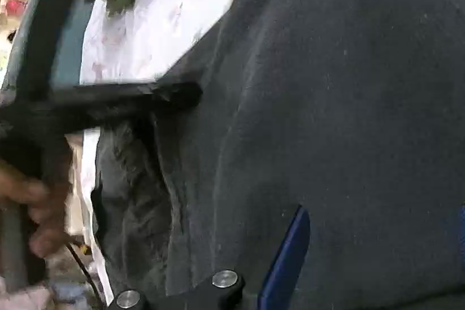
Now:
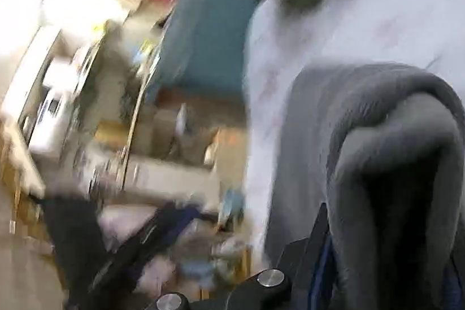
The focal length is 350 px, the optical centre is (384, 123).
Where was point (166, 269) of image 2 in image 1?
[44, 295]
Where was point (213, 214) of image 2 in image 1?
[79, 236]
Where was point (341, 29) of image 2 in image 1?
[147, 20]
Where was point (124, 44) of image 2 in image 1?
out of view
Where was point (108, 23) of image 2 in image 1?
out of view
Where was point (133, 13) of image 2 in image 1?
out of view
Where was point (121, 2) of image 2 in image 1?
out of view
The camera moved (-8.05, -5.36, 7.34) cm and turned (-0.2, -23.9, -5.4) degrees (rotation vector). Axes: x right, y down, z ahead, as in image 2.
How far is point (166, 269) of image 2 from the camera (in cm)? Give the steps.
In image 1: (44, 295)
Lens distortion: too large to triangulate
Depth ≈ 118.8 cm
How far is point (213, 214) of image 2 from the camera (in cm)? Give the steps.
In image 1: (79, 236)
Lens distortion: too large to triangulate
Depth ≈ 231.5 cm
